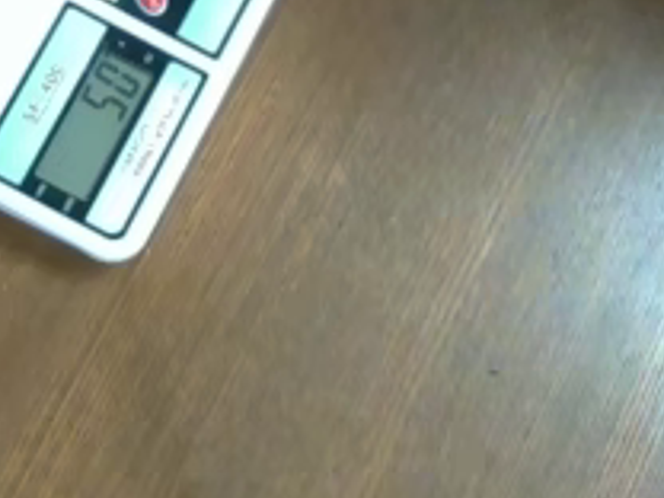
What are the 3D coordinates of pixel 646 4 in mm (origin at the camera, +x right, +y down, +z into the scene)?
(110, -88, 417)

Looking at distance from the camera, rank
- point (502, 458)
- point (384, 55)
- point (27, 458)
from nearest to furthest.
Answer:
point (27, 458)
point (502, 458)
point (384, 55)

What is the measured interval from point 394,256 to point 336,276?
0.070ft

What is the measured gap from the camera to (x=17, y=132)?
33.7cm

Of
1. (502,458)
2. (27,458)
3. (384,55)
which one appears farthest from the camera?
(384,55)

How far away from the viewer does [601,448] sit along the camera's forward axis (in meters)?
0.372

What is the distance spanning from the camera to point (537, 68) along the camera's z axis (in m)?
0.403

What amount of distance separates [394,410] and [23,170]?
5.82 inches

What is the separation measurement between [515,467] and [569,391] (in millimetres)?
32

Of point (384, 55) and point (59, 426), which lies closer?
point (59, 426)

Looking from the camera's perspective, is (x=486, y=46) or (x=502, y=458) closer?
(x=502, y=458)

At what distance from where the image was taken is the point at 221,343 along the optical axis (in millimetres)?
355

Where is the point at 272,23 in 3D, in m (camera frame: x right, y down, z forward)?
(-0.023, -0.082, 0.388)

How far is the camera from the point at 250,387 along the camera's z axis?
1.158 feet

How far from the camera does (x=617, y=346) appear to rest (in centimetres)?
38.2

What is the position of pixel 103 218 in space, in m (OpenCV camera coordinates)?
(-0.076, -0.010, 0.341)

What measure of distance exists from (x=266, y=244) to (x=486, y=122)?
3.59 inches

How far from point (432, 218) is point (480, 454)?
0.082 metres

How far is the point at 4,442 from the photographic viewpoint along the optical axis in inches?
13.07

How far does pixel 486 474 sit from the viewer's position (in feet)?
1.187

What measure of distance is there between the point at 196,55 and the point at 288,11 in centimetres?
4.6

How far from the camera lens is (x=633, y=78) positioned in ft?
1.341
